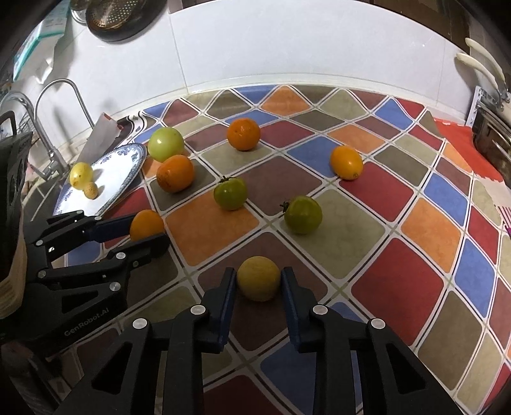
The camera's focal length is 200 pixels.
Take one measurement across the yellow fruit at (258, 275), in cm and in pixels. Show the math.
Physical span ≈ 2.9 cm
Edges: (258, 255), (258, 302)
Span in the image = 302 - 255 = 47 px
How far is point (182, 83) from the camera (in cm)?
32.3
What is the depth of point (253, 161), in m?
0.219
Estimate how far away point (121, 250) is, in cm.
11.0
